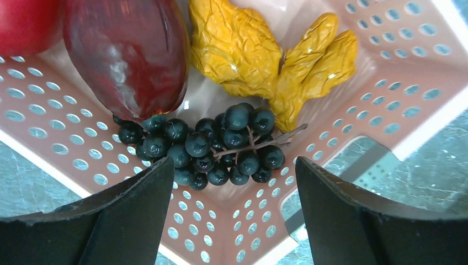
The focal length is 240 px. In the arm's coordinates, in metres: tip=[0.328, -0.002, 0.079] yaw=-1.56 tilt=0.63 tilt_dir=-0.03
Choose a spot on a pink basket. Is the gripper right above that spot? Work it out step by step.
Pink basket: pixel (402, 99)
Where the gripper would land: (234, 145)
Gap right in the picture ~ 0.115 m
Gap up in the picture ~ 0.037 m
Picture right, in the arm's axes = (cos(yaw), sin(yaw)) = (cos(-1.56), sin(-1.56)) = (0.011, -1.000)
Picture up, in the arm's axes = (-sin(yaw), cos(yaw)) = (1.000, 0.011)
Move = gap right * picture right + gap up * picture up = 0.115 * (0.011, -1.000) + 0.037 * (1.000, 0.011) = (0.038, -0.115) m
Goal = tip + move = (0.328, -0.002) + (0.038, -0.115) = (0.366, -0.117) m
Length of the move = sqrt(0.038**2 + (-0.115)**2) = 0.121 m
Lined up (within 0.02 m)? 0.121 >= 0.02, so no
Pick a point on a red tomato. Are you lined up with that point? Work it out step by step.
Red tomato: pixel (31, 17)
Where the gripper would land: (234, 145)
Gap right in the picture ~ -0.110 m
Gap up in the picture ~ 0.085 m
Picture right, in the arm's axes = (cos(yaw), sin(yaw)) = (cos(-1.56), sin(-1.56)) = (0.011, -1.000)
Picture up, in the arm's axes = (-sin(yaw), cos(yaw)) = (1.000, 0.011)
Move = gap right * picture right + gap up * picture up = -0.110 * (0.011, -1.000) + 0.085 * (1.000, 0.011) = (0.084, 0.111) m
Goal = tip + move = (0.328, -0.002) + (0.084, 0.111) = (0.412, 0.109) m
Length of the move = sqrt(0.084**2 + 0.111**2) = 0.139 m
Lined up (within 0.02 m)? 0.139 >= 0.02, so no
